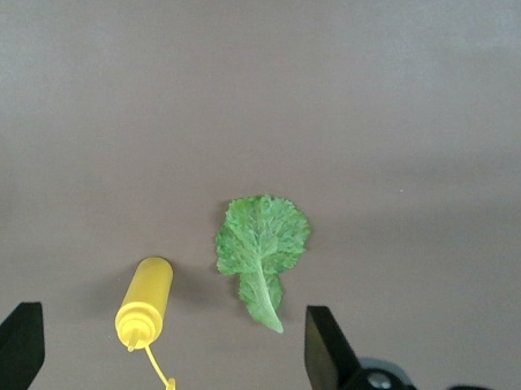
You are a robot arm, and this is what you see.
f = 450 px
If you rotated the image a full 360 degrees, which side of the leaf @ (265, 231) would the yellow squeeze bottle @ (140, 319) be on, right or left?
Left
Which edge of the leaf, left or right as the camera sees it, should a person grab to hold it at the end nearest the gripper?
Left
